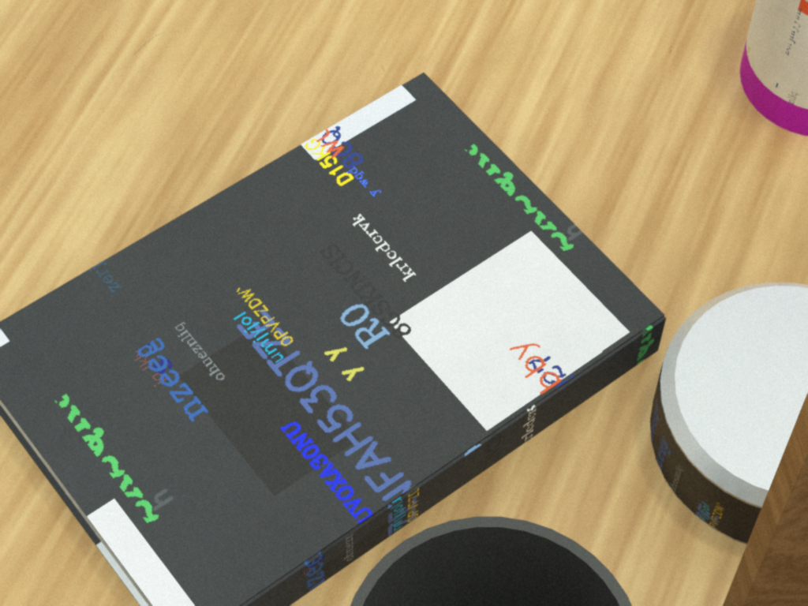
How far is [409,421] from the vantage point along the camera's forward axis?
57.4cm

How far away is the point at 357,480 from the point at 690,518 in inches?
4.31

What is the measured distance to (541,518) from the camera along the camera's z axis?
0.580 meters

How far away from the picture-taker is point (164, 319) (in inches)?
23.38

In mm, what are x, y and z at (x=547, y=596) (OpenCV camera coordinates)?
(39, 79, 484)

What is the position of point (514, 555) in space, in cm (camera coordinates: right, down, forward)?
(2.9, 6.7, 47.5)

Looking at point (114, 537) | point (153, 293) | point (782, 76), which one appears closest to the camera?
point (114, 537)

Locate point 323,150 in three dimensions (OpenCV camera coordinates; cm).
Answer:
(-2.8, -5.4, 63.2)

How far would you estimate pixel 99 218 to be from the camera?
0.642 metres

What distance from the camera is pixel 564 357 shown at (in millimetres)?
587

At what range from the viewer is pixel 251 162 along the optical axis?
0.656 meters

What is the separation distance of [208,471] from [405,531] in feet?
0.218

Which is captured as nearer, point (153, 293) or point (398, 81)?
point (153, 293)

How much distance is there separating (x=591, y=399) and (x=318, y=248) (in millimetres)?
105

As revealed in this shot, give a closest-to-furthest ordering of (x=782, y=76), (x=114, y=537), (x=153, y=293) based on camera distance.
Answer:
(x=114, y=537)
(x=153, y=293)
(x=782, y=76)

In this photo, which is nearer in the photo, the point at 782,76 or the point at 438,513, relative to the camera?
the point at 438,513

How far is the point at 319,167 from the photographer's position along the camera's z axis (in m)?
0.628

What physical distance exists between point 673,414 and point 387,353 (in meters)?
0.095

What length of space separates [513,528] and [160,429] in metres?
0.151

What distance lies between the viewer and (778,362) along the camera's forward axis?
1.876 feet

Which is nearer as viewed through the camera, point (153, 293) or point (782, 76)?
point (153, 293)

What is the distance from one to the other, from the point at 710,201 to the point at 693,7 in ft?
0.305

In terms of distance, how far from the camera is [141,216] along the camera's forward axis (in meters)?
0.643
